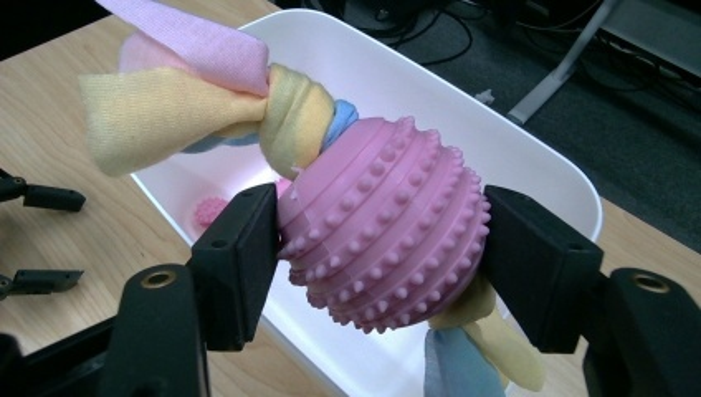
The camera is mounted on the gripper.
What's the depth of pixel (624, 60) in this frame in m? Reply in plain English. About 1.576 m.
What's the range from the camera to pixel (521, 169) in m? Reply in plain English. Maybe 0.232 m.
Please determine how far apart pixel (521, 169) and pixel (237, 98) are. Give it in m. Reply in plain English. They're about 0.200 m apart.
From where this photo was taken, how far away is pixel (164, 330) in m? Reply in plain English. Its depth is about 0.055 m.
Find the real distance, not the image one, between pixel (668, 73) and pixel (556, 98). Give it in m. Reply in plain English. About 0.555 m.
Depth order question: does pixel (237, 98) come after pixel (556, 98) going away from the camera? No.
